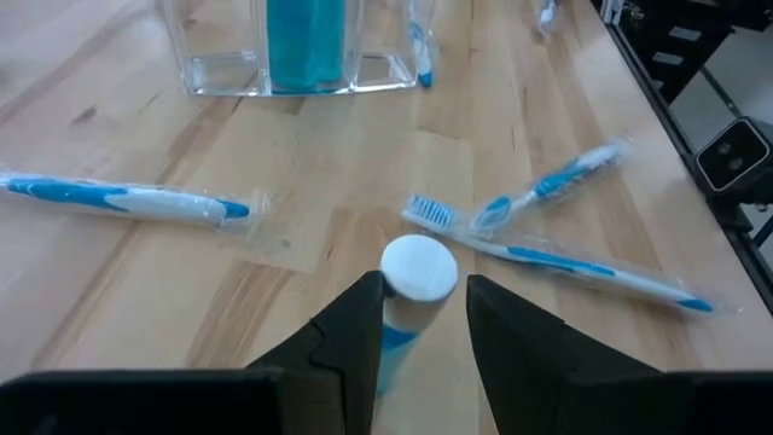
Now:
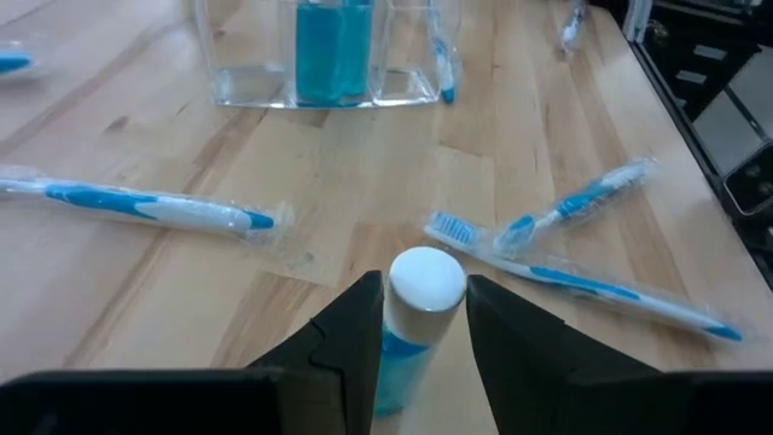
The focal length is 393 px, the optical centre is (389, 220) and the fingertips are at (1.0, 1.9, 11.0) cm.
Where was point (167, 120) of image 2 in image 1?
[137, 111]
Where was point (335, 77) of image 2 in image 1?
[310, 64]
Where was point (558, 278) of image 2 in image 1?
[536, 257]
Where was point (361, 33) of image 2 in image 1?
[335, 18]
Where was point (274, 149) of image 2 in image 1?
[250, 137]
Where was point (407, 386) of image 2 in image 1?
[392, 373]
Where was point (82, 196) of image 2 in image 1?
[47, 189]
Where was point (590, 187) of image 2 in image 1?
[566, 168]
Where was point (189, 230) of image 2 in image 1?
[161, 221]
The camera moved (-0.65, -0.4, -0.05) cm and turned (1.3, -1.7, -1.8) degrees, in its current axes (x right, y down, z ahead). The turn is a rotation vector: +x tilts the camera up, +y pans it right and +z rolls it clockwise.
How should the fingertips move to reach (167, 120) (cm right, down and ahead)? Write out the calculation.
In image 1: (137, 111)
Lens distortion: small
Corrected for the turn = (137, 111) rotated by (-1.3, 1.7, 1.8) degrees = (158, 115)
Disparity in x = 158 - 167 = -9 px, too small to triangulate
Depth by eye ≈ 27.0 cm
Right of the camera ≈ -15.5 cm
Down from the camera ≈ -7.0 cm
Offset = (right, down, depth) - fingertips = (-15.5, -7.0, 27.0) - (1.0, 1.9, 11.0) = (-16.5, -8.9, 16.0) cm
If I closed now, would that point be between the fingertips? no
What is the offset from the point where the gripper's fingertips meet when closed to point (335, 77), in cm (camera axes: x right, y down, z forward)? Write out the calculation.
In image 1: (310, 64)
Lens distortion: small
Corrected for the turn = (310, 64) rotated by (-1.3, 1.7, 1.8) degrees = (327, 73)
Disparity in x = 327 - 335 = -8 px, too small to triangulate
Depth by eye ≈ 29.0 cm
Right of the camera = (x - centre x) × depth / focal length = (335 - 389) × 29.0 / 393 = -4.0 cm
Down from the camera = (y - centre y) × depth / focal length = (77 - 220) × 29.0 / 393 = -10.6 cm
Offset = (right, down, depth) - fingertips = (-4.0, -10.6, 29.0) - (1.0, 1.9, 11.0) = (-5.0, -12.5, 18.0) cm
If I closed now, would that point be between the fingertips? no
